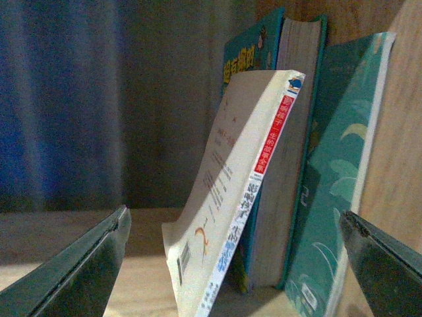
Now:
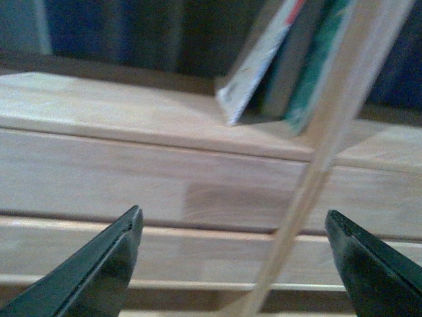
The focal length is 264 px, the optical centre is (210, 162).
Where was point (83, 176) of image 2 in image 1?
out of view
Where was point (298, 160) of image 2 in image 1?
out of view
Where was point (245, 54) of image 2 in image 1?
[199, 197]
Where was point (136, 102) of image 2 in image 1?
out of view
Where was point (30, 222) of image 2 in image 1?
out of view
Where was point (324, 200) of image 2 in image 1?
out of view
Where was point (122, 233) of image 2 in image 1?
on the gripper
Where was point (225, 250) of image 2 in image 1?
out of view
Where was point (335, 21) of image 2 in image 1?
[346, 144]
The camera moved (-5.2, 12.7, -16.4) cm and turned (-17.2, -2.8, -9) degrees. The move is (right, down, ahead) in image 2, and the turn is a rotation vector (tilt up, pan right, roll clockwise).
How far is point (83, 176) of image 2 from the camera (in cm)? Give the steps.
Match in image 1: out of view, so can't triangulate
Depth by eye ≈ 34.9 cm
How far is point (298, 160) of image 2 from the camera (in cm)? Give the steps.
Match in image 1: out of view, so can't triangulate
Depth by eye ≈ 36.8 cm
